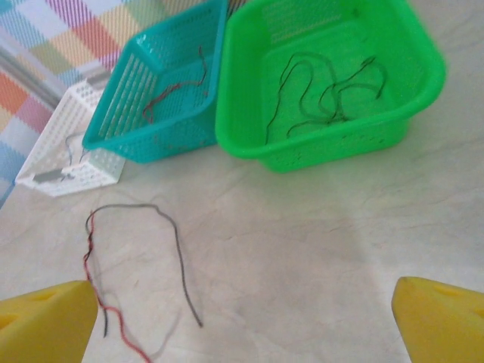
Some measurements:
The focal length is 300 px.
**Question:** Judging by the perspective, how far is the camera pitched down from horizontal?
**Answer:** 49°.

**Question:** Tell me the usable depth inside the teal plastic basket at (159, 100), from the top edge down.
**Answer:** 4 inches.

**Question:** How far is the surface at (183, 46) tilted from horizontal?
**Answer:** 81°.

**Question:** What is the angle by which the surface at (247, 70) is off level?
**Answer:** 77°.

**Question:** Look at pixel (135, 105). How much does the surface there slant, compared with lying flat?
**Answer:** 78°.

